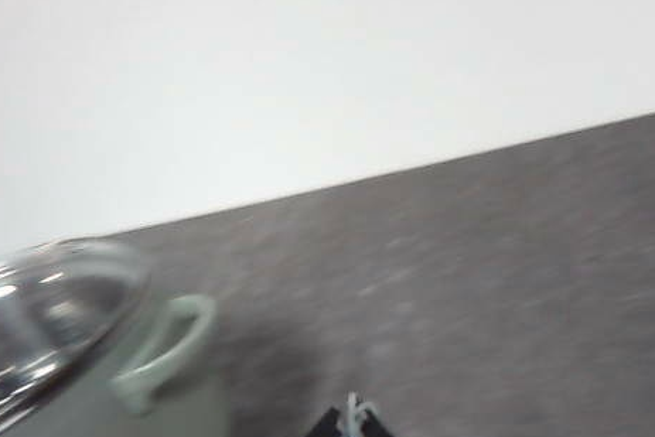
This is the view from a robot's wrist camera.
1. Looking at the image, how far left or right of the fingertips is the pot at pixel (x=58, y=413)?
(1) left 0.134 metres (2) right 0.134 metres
(1)
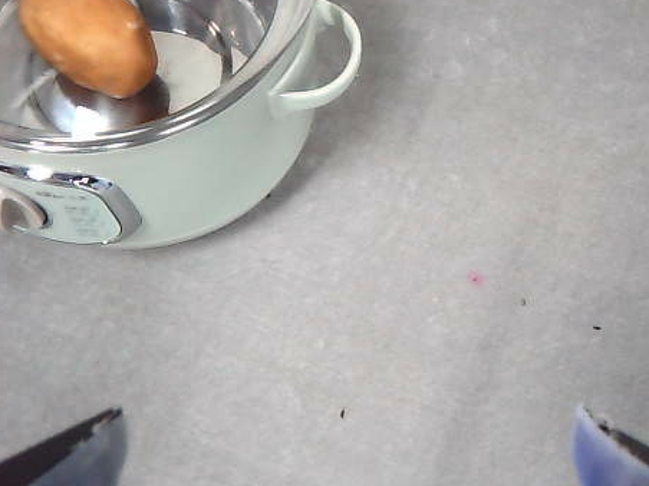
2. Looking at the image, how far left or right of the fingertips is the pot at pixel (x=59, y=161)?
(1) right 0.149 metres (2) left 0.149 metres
(2)
